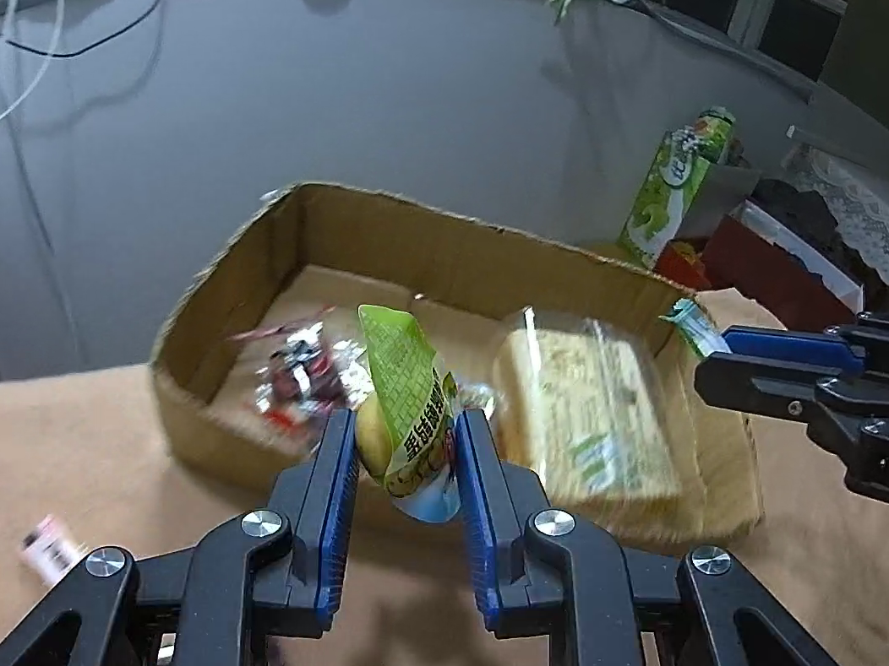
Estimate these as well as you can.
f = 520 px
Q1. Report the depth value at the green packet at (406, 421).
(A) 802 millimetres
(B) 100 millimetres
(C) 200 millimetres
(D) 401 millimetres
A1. B

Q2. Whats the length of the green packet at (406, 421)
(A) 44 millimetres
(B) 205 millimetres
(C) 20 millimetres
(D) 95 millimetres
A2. A

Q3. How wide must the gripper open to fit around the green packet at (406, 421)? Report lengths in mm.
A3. 20 millimetres

